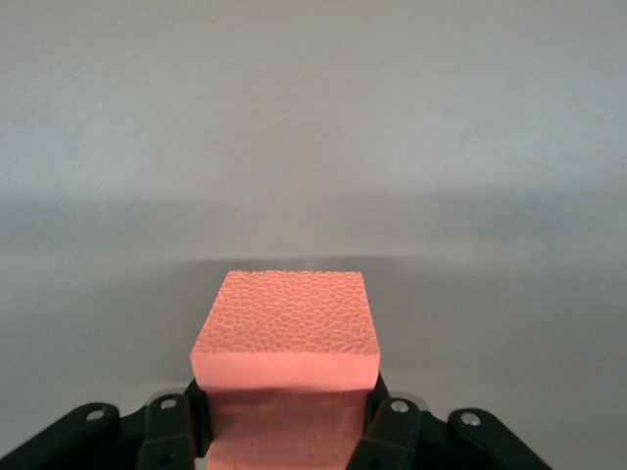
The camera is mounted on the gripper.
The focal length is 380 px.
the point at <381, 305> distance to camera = 24.8 cm
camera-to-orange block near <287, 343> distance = 12.2 cm
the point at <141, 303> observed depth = 23.8 cm
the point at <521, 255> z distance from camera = 24.8 cm
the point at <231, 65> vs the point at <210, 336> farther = The point at <231, 65>
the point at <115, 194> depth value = 22.8 cm
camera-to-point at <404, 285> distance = 24.7 cm
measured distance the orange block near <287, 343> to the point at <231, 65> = 17.2 cm
